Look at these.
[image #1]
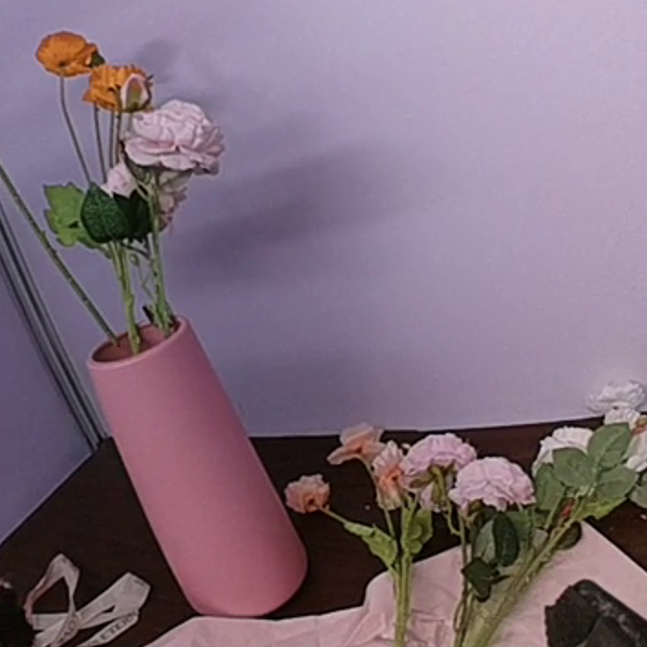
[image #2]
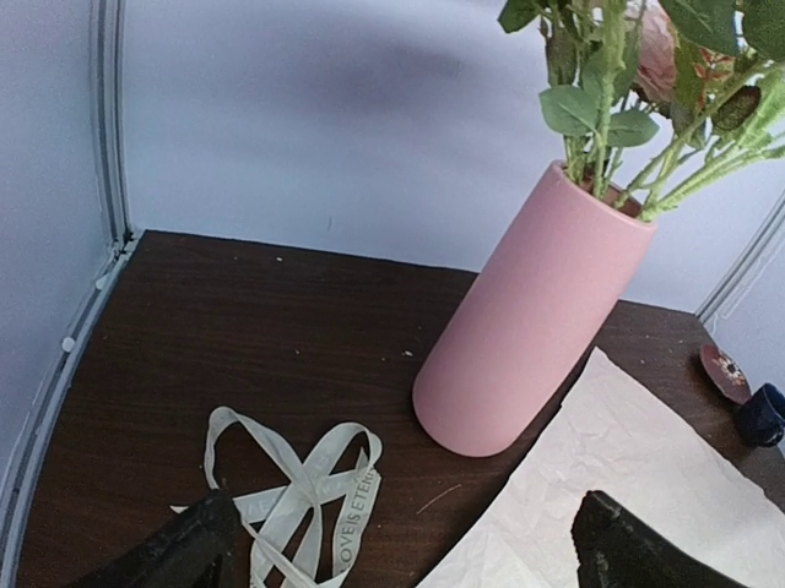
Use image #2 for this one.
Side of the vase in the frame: right.
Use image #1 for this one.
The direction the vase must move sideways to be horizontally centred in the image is right.
